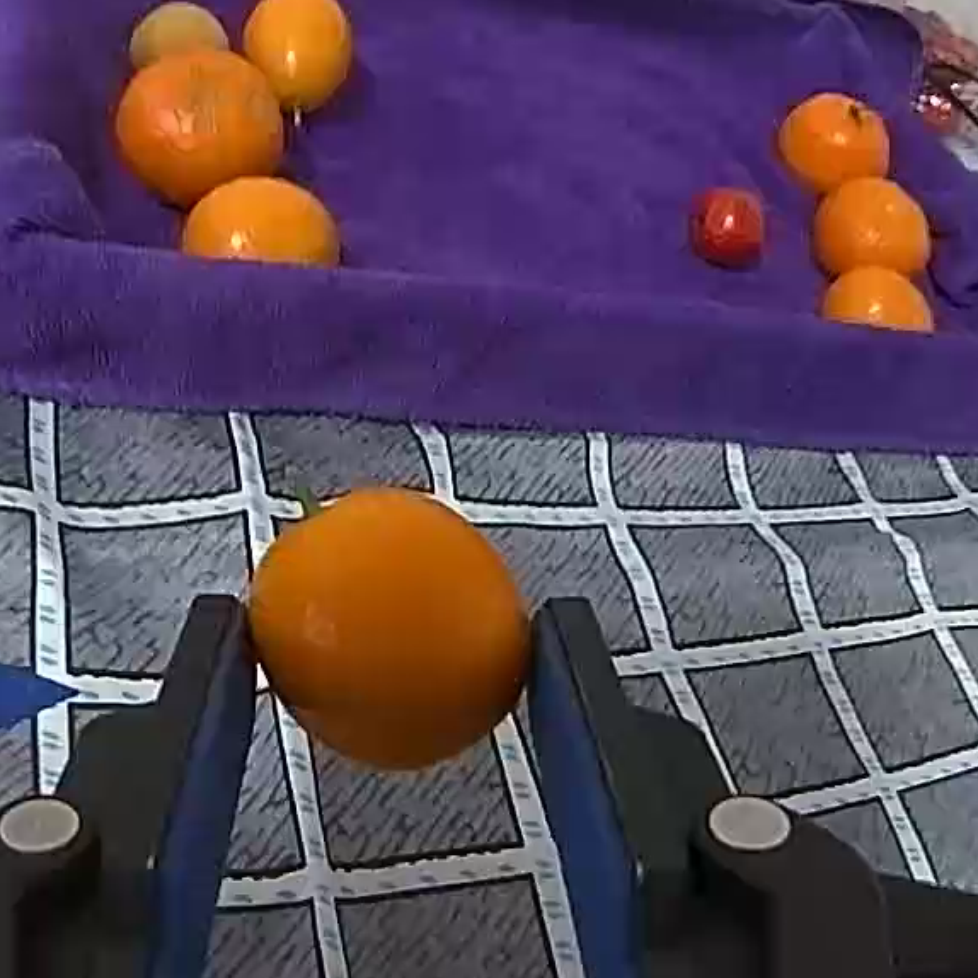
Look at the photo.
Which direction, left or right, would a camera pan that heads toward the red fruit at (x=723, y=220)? right
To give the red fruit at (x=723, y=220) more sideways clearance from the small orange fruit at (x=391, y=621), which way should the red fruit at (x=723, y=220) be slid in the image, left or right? right
